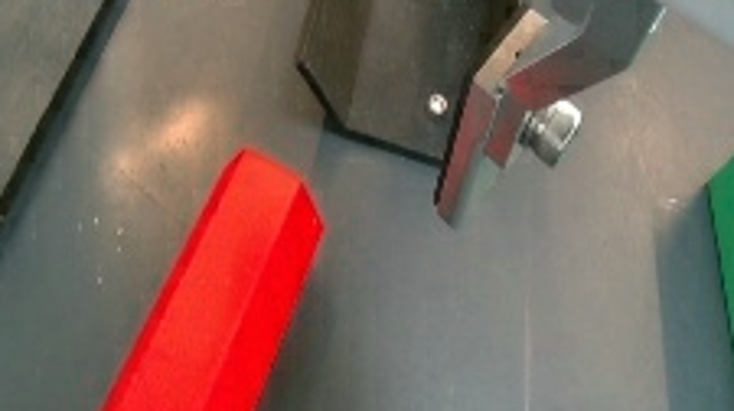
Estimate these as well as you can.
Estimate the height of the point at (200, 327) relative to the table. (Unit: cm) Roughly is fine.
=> 4
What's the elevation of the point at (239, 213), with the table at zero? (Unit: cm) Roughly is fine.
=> 4
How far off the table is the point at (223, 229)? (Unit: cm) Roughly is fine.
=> 4
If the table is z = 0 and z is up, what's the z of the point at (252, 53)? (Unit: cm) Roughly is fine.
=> 0
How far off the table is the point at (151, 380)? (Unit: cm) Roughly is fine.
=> 4
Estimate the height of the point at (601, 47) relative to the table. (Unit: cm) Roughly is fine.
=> 16
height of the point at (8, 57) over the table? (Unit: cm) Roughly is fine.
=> 3
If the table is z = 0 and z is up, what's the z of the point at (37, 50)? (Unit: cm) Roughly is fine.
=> 2
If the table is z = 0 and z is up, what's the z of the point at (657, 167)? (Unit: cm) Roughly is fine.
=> 0
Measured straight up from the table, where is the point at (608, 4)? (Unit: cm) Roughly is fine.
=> 16
